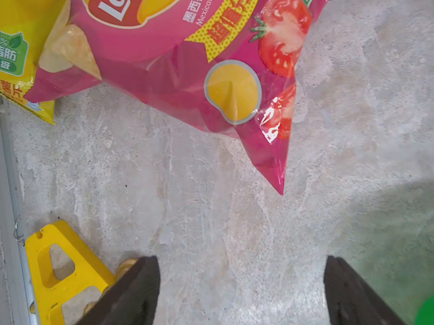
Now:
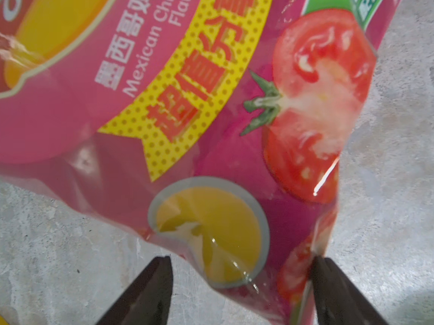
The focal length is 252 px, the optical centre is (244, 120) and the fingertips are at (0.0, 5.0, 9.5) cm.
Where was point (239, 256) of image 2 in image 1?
[247, 101]
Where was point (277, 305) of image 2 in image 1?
[263, 132]
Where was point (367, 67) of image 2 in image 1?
[306, 19]
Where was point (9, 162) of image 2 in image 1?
[134, 59]
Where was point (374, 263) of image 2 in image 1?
[332, 174]
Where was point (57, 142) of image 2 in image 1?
[163, 46]
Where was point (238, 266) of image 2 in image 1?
[247, 107]
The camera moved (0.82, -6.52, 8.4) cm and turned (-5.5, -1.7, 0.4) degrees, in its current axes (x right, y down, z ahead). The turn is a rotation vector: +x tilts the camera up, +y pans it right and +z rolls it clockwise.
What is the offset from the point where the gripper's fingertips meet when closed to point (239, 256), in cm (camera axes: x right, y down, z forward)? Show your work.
Same point in image 1: (247, 101)
Lens distortion: small
Without the rotation = (247, 101) rotated by (5.5, 1.7, -0.4) degrees = (254, 76)
Shift in y = 76 − 256 = -180 px
Pixels from centre = 76 − 120 = -44 px
Depth = (focal length × move down − pixels from centre × move ahead) ÷ shift = (252 × (-6.52) − (-44) × 8.4) ÷ (-180) = (-1643.04 − (-369.6)) ÷ (-180) = -1273.44 ÷ (-180) = 7.1 cm
Right of the camera ≈ -0.1 cm
Down from the camera ≈ 3.6 cm
From the fingertips = (right, down, depth) − fingertips = (-0.1, 3.6, 7.1) − (0.0, 5.0, 9.5) = (-0.1, -1.4, -2.4) cm
Between the fingers? no
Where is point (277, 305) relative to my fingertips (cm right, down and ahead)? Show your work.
Same point in image 1: (263, 132)
Lens distortion: small
Without the rotation = (263, 132) rotated by (5.5, 1.7, -0.4) degrees = (271, 108)
Shift in y = 108 − 305 = -197 px
Pixels from centre = 108 − 120 = -12 px
Depth = (focal length × move down − pixels from centre × move ahead) ÷ shift = (252 × (-6.52) − (-12) × 8.4) ÷ (-197) = (-1643.04 − (-100.8)) ÷ (-197) = -1542.24 ÷ (-197) = 7.8 cm
Right of the camera ≈ 1.0 cm
Down from the camera ≈ 5.4 cm
From the fingertips = (right, down, depth) − fingertips = (1.0, 5.4, 7.8) − (0.0, 5.0, 9.5) = (1.0, 0.4, -1.7) cm
Between the fingers? yes
